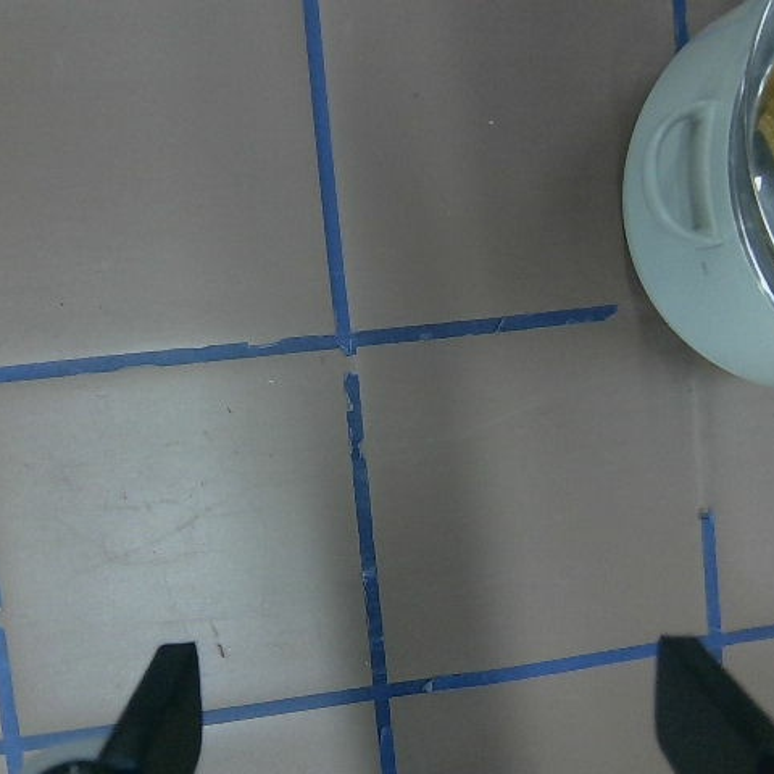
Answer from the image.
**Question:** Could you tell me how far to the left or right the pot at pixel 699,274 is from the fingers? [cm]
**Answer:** 17.3 centimeters right

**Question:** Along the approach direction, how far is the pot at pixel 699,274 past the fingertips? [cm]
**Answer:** 26.3 centimeters

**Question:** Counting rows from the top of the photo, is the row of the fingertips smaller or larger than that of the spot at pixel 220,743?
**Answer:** smaller

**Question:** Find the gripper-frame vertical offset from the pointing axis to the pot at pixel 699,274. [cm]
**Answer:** 9.4 centimeters up

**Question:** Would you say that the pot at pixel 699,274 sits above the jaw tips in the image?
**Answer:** yes

